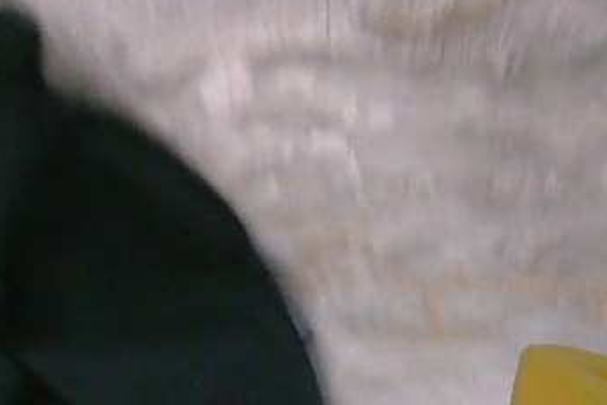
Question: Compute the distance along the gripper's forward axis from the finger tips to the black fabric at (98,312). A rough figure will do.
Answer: 0.12 metres.

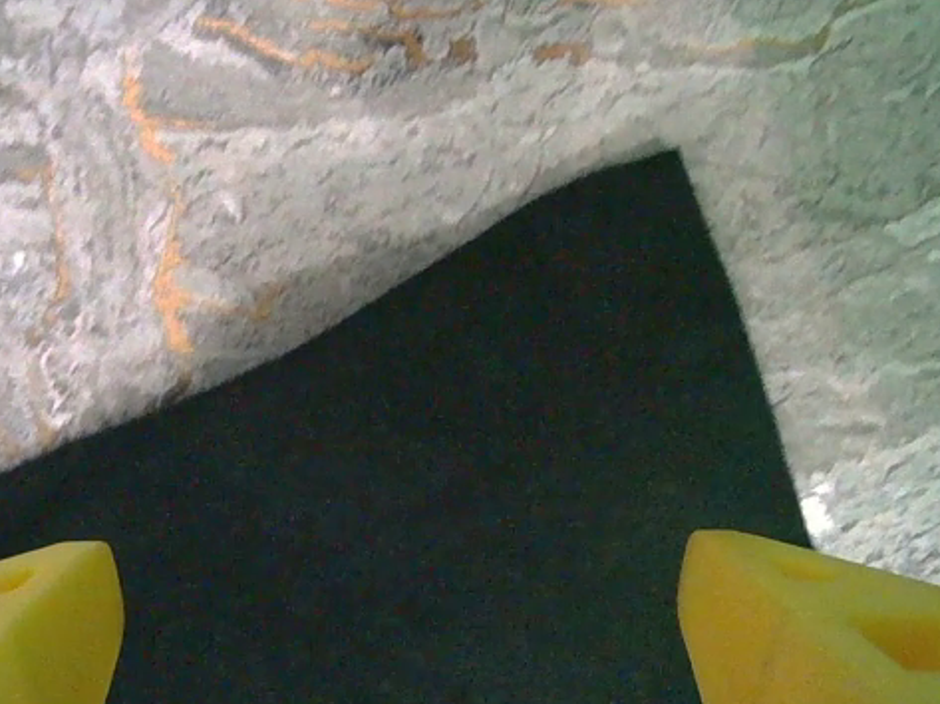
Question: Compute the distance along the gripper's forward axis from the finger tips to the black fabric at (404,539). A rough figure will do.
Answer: 0.03 metres.

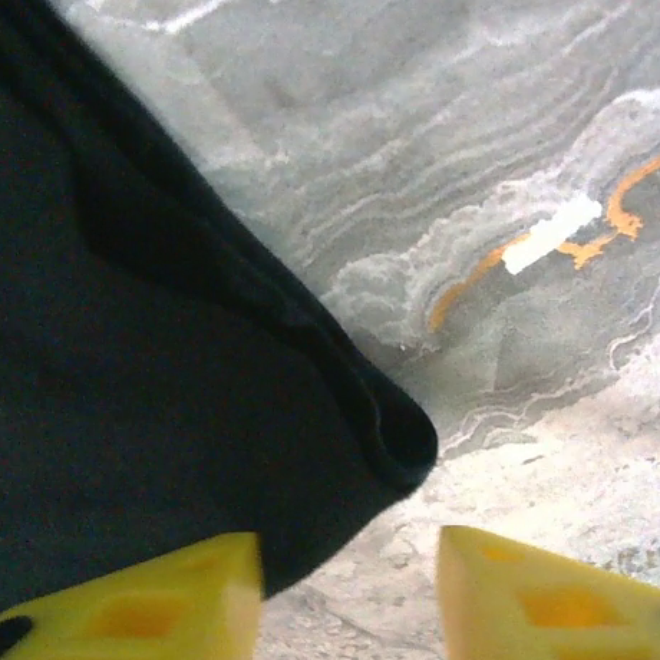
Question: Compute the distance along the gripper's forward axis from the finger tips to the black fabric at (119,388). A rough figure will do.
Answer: 0.02 metres.

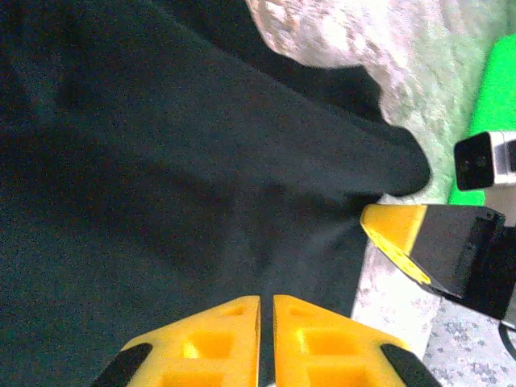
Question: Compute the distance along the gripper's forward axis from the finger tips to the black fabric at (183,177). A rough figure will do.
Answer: 0.09 metres.

